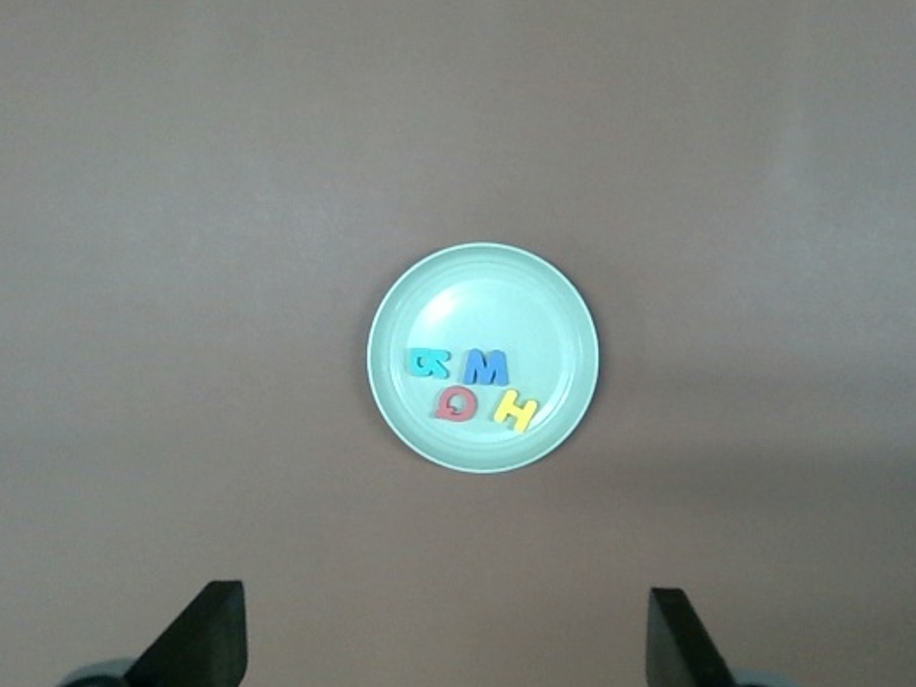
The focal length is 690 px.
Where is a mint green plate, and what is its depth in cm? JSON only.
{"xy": [482, 320], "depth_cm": 60.9}
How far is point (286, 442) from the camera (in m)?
0.62
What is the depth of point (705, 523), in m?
0.63
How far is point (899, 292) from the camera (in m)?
0.61
